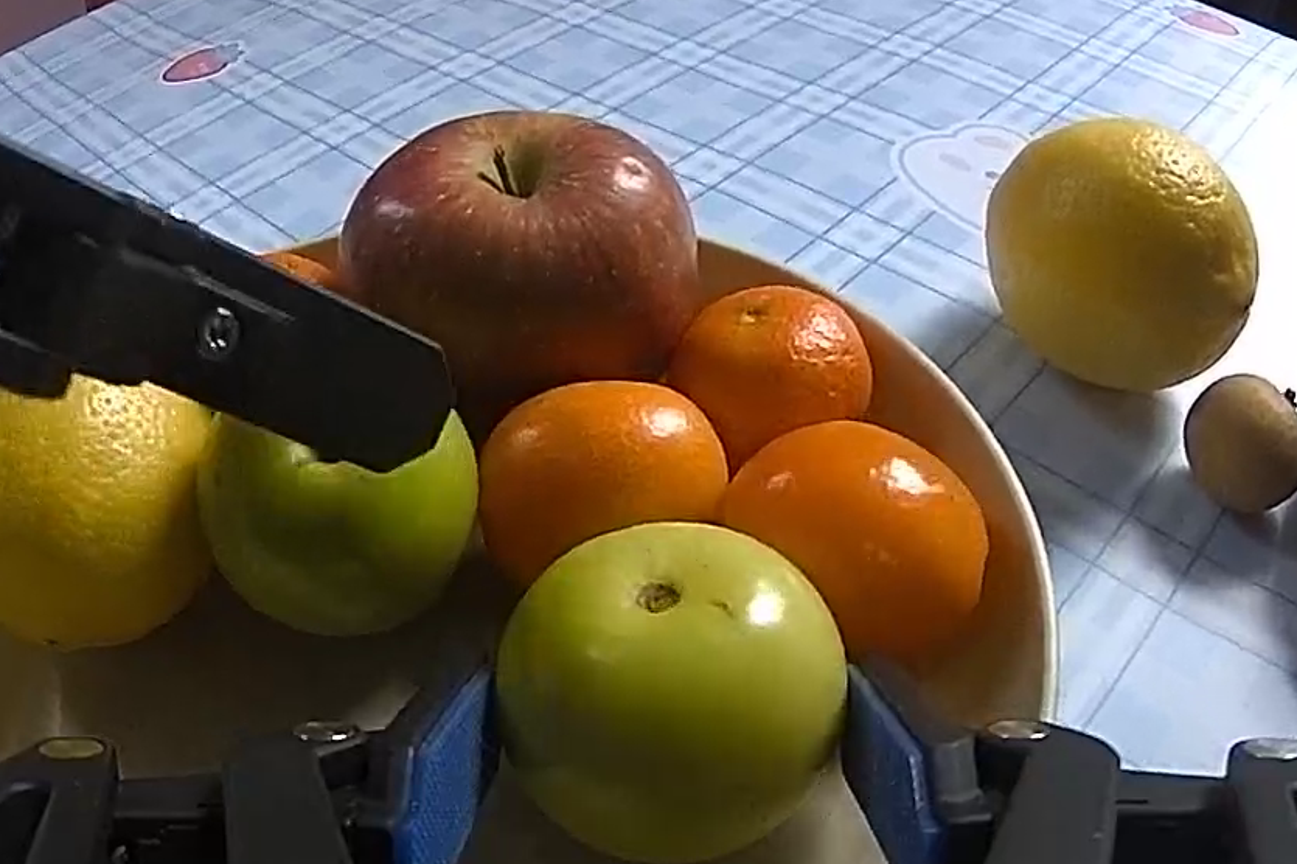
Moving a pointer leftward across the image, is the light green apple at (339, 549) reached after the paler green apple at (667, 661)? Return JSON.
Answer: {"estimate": "yes"}
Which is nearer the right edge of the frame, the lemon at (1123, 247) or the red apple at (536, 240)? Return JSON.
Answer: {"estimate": "the lemon"}
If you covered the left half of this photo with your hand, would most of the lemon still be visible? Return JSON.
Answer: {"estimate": "yes"}
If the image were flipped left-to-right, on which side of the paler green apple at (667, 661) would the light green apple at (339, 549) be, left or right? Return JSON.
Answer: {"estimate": "right"}
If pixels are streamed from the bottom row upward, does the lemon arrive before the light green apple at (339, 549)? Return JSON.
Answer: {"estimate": "no"}
